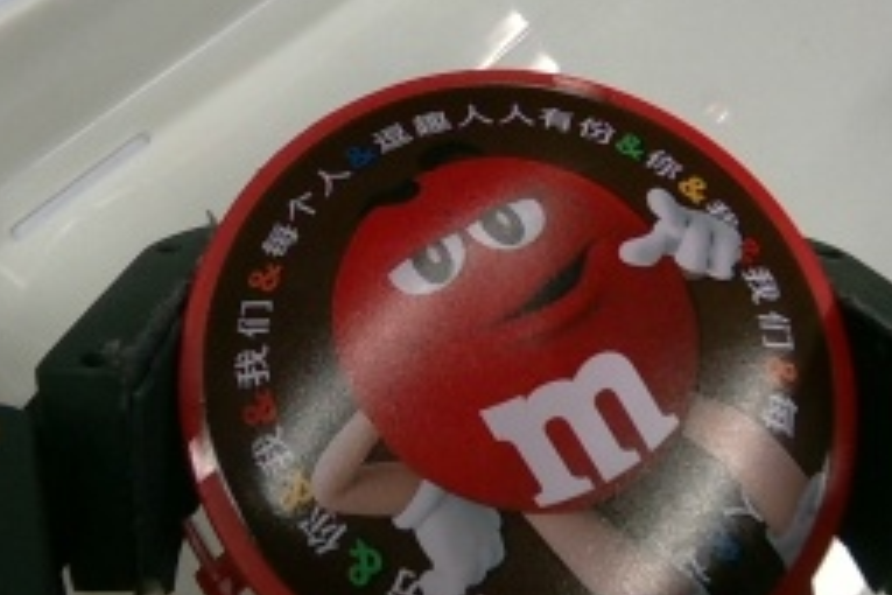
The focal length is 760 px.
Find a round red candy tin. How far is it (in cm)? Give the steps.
Pixel: (515, 365)
Edges: (183, 357), (848, 357)
Size in the image = 848 - 183 = 665 px
Real size ~ 6.6 cm
Depth = focal length * real size / size in the image = 760 * 6.6 / 665 = 7.5 cm
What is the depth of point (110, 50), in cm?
16.1
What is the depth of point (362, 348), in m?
0.074
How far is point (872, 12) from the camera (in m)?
0.198
